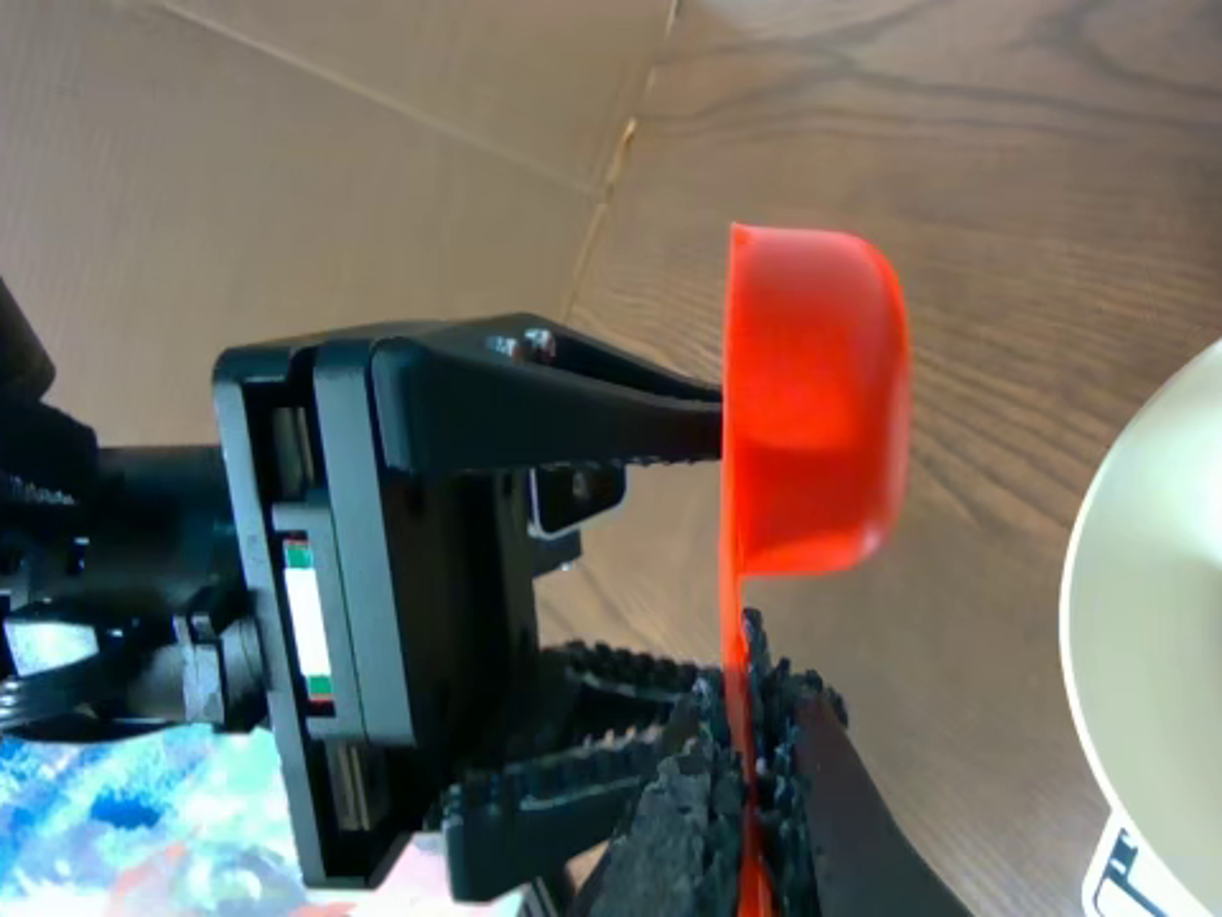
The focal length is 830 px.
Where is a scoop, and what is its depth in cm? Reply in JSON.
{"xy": [818, 340], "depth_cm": 10.7}
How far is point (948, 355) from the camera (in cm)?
43.7
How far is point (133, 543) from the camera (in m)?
0.146
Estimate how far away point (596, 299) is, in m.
0.826
